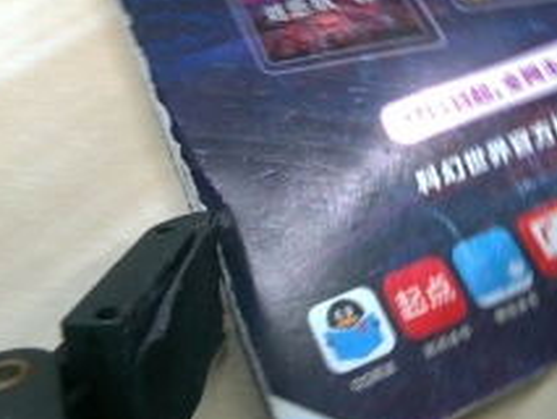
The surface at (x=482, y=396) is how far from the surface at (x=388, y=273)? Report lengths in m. about 0.025 meters
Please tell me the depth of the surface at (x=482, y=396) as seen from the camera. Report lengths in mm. about 89 millimeters
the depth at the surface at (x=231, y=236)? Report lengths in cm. about 9.7 centimeters
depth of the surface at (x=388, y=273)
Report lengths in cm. about 9.2 centimeters
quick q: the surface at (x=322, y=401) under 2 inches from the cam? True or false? false
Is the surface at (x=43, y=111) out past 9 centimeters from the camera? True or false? true
